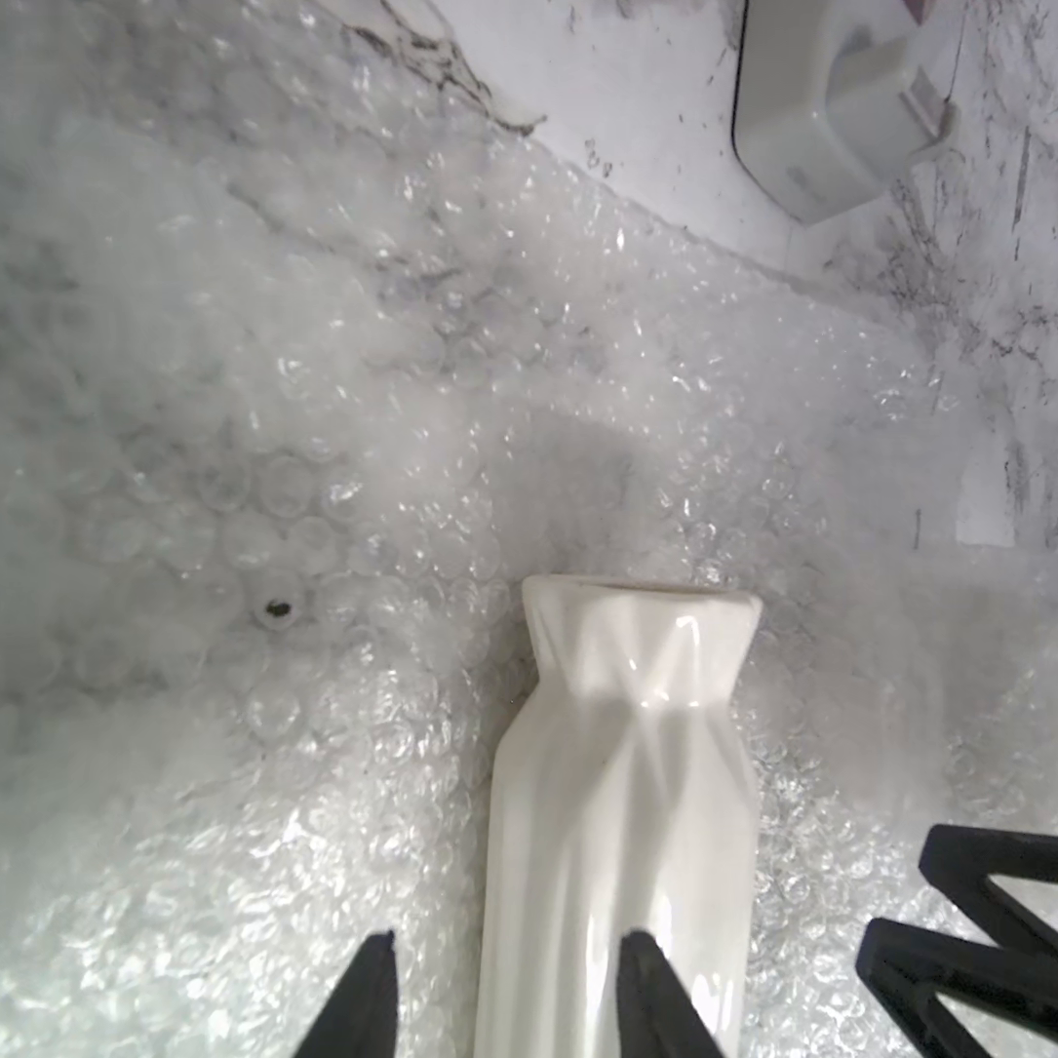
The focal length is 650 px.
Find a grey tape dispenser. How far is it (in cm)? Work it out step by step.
Pixel: (846, 112)
Edge pixels: (735, 112), (957, 112)
Apparent size = 957 - 735 = 222 px
True size ~ 5.9 cm
Distance = focal length * true size / apparent size = 650 * 5.9 / 222 = 17.3 cm
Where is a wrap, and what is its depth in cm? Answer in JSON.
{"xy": [145, 809], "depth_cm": 11.6}
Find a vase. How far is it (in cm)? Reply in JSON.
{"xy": [631, 768], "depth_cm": 12.3}
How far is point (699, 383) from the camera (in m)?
0.19
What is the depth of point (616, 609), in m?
0.13
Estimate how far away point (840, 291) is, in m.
0.23
